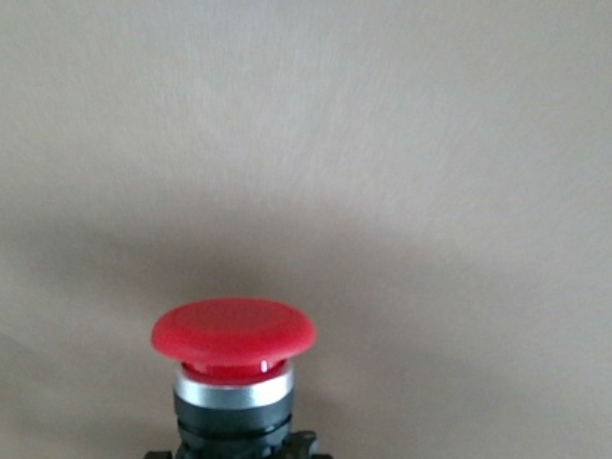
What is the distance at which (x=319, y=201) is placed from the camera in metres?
0.199

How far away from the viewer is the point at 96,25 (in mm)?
191

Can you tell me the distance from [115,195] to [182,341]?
76 mm

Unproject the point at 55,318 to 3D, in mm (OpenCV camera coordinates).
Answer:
(-90, 32, 199)

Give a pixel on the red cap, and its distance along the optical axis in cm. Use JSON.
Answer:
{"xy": [233, 337], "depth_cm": 14.2}

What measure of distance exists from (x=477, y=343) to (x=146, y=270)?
4.76 inches

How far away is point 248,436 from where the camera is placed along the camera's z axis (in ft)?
0.449

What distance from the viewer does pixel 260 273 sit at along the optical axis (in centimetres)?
20.0

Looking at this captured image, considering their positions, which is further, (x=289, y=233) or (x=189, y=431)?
(x=289, y=233)

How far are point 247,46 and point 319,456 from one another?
0.430 ft

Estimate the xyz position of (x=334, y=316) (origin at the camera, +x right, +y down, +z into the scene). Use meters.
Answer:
(0.010, 0.031, 0.203)

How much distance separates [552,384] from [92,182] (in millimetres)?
180

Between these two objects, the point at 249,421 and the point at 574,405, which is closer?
the point at 249,421

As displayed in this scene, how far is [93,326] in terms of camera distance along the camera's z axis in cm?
20.0

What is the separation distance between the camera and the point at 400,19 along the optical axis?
194mm

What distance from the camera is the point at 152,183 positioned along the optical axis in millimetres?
196

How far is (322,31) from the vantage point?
0.194 metres
